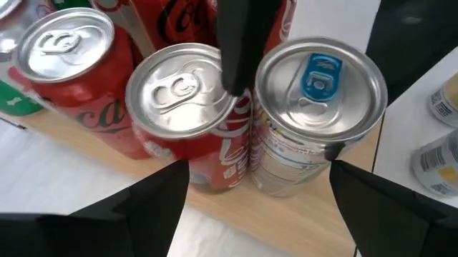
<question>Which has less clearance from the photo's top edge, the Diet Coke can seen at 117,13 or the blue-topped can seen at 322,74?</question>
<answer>the Diet Coke can</answer>
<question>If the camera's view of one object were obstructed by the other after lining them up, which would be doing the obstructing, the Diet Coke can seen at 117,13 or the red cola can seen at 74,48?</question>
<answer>the red cola can</answer>
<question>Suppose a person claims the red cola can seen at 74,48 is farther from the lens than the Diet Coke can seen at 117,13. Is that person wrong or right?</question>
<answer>wrong</answer>
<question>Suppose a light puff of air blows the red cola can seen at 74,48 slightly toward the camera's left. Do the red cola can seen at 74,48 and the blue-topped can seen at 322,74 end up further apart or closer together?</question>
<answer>further apart</answer>
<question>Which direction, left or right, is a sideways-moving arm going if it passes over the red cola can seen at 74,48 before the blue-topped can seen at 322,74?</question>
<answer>right</answer>
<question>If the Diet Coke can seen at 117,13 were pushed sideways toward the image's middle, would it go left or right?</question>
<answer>right</answer>
